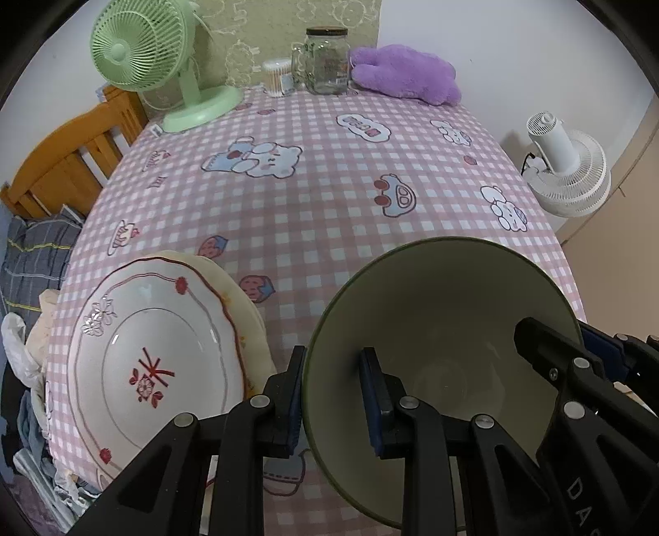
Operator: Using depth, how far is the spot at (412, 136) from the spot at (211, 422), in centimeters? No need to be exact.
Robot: About 40cm.
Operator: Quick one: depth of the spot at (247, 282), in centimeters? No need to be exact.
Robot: About 21cm.
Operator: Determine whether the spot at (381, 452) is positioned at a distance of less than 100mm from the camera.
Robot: Yes.
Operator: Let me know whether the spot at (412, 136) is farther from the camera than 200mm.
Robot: Yes.
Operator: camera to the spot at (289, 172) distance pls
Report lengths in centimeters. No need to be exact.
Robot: About 27cm.
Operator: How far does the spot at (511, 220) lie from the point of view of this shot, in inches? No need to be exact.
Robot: About 10in.
